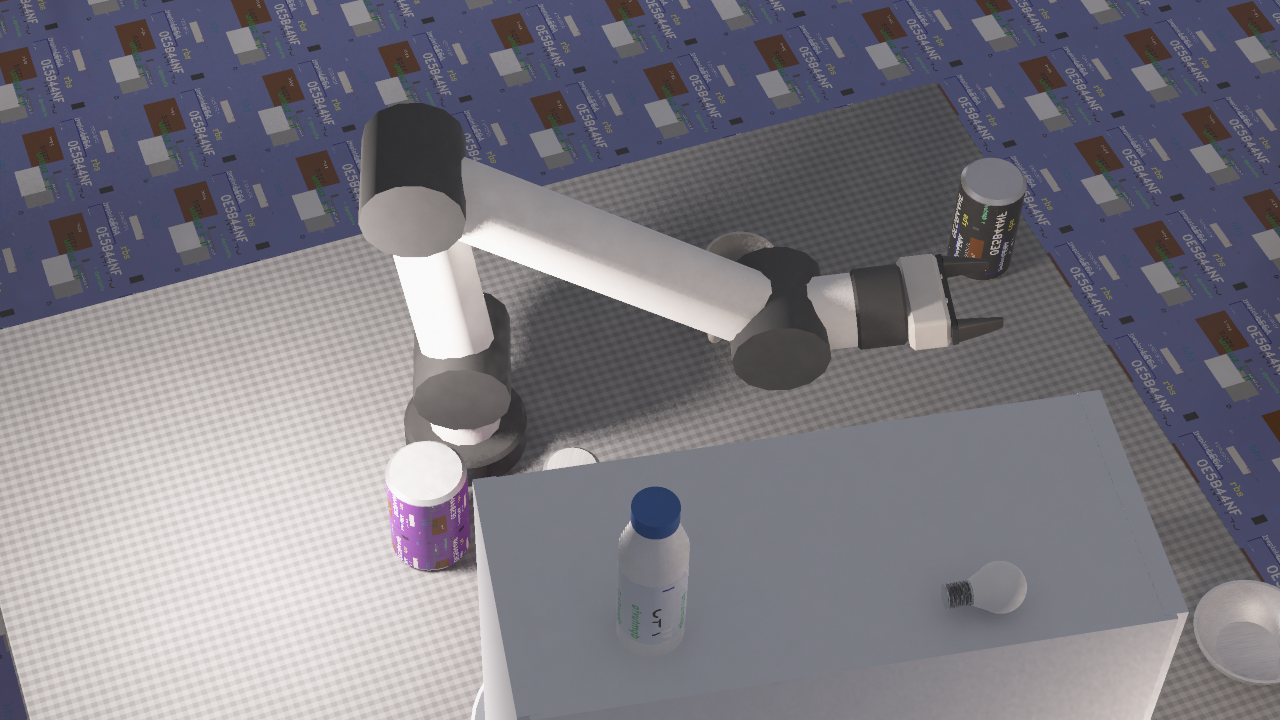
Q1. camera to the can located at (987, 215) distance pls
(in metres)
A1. 2.42 m

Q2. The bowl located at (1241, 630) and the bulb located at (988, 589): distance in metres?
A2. 0.77 m

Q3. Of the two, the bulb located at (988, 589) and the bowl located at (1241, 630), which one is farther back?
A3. the bowl

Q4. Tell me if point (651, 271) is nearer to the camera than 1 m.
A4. no

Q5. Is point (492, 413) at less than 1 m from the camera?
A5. no

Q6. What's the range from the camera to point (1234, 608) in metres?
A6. 2.23 m

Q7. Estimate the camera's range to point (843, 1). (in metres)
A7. 3.86 m

